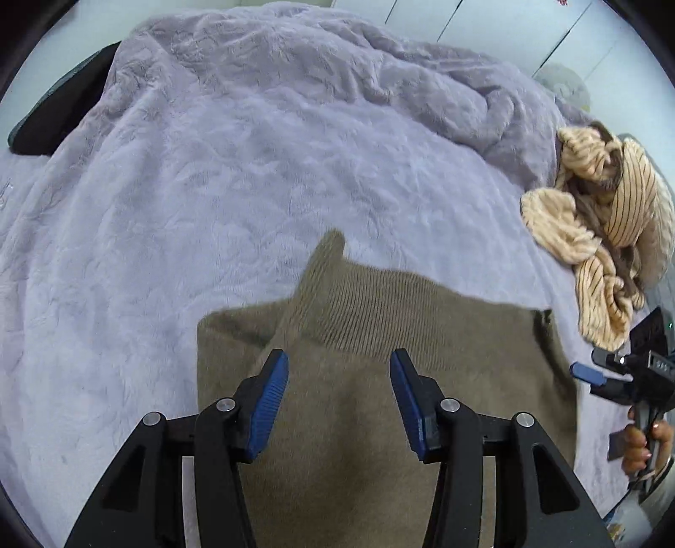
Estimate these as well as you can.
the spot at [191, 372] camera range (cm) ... 14.4
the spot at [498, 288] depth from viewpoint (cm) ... 25.9
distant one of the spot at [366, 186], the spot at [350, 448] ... spot at [366, 186]
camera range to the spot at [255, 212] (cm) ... 19.7
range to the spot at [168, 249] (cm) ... 16.2
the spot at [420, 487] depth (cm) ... 15.3
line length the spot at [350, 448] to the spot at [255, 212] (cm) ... 19.1
